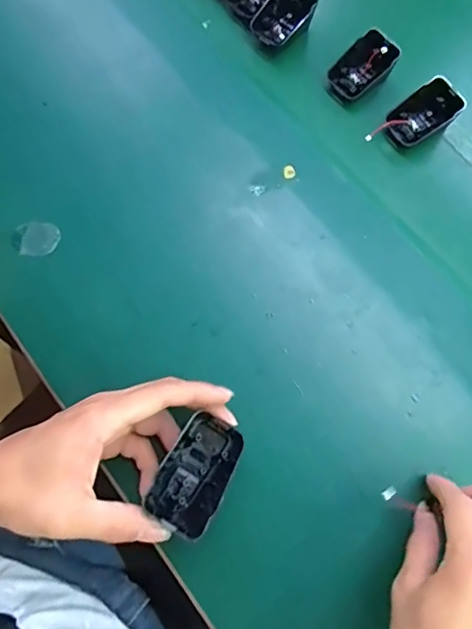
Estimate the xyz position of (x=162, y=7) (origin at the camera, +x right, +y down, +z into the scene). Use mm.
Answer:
(-76, -327, 466)

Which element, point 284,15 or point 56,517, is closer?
point 56,517

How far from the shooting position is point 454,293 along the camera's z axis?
0.377 meters

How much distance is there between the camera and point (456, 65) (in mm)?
643

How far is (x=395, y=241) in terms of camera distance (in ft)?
1.284

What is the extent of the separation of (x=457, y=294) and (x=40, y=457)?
323 millimetres

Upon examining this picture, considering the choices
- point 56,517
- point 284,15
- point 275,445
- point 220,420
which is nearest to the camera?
point 56,517

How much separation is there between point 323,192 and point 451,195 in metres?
0.121

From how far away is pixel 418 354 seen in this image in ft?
1.191

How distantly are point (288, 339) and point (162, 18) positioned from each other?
0.363m

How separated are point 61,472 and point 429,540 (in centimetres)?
22.4

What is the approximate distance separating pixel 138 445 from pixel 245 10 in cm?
43.1

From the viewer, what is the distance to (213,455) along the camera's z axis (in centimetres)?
34.5

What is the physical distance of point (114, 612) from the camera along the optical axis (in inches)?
16.94

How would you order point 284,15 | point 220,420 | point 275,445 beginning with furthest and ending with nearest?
point 284,15, point 275,445, point 220,420

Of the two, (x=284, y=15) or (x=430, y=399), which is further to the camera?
(x=284, y=15)

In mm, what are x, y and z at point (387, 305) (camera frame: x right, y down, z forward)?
(127, -9, 373)

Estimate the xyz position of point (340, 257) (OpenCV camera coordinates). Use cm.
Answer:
(9.2, -5.1, 38.9)

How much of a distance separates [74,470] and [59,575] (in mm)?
198

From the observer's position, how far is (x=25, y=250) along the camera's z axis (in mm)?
404

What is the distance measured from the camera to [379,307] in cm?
37.4

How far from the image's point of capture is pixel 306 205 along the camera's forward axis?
15.79 inches

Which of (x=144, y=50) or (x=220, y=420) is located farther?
(x=144, y=50)
